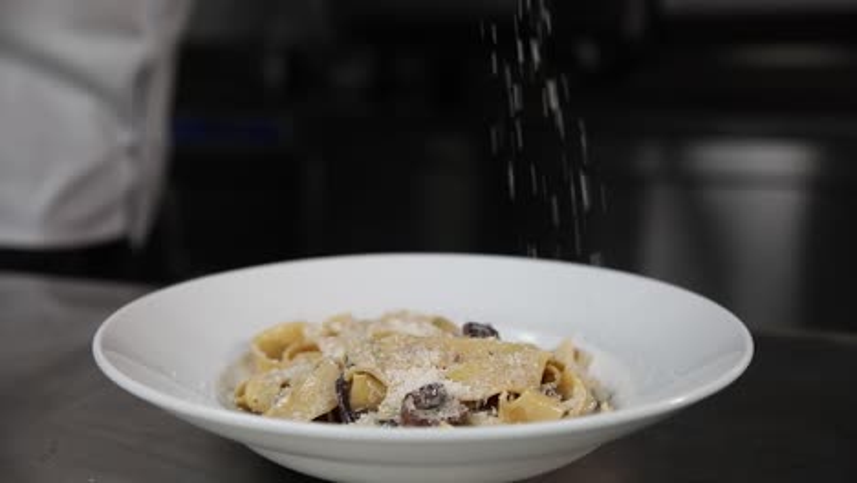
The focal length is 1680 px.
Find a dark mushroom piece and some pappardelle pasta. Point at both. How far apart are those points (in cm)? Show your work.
Dark mushroom piece: at (431, 407), depth: about 66.6 cm
Pappardelle pasta: at (414, 374), depth: about 69.5 cm
Difference across the image: about 1.3 cm
Depth difference = 69.5 - 66.6 = 2.9 cm
Distance = sqrt(difference across the image^2 + depth difference^2) = sqrt(1.3^2 + 2.9^2) = 3.2 cm
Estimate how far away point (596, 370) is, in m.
0.765
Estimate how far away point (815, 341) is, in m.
0.904
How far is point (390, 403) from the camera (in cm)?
68.5
